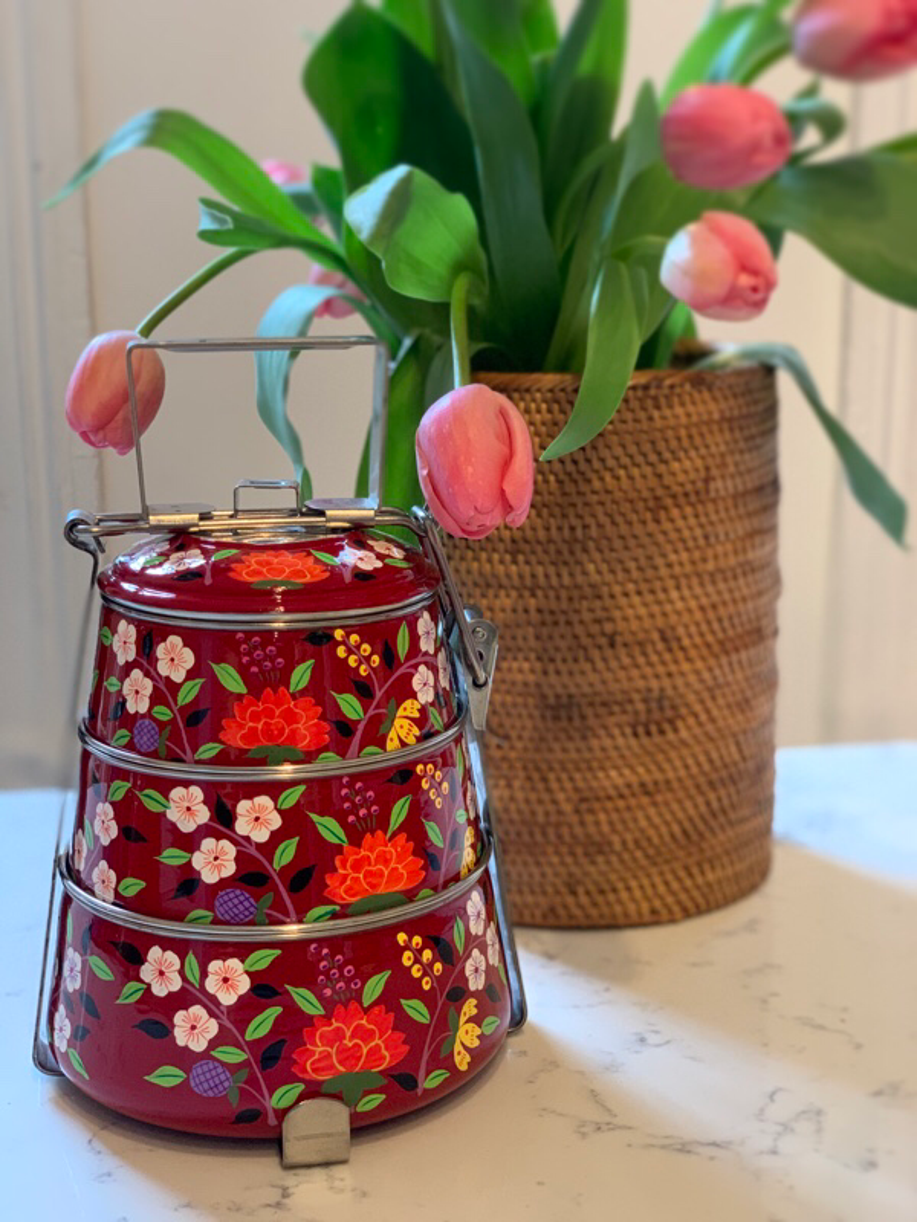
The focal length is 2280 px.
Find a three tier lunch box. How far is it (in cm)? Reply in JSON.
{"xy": [280, 822], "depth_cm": 77.3}
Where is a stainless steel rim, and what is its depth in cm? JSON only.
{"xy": [269, 931], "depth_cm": 77.2}
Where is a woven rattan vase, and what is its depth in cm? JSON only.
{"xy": [638, 651], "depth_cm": 94.5}
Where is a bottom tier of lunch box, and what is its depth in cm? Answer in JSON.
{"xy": [277, 1008], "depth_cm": 77.4}
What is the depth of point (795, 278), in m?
1.232
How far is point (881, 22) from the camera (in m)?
0.644
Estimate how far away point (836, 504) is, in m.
1.284
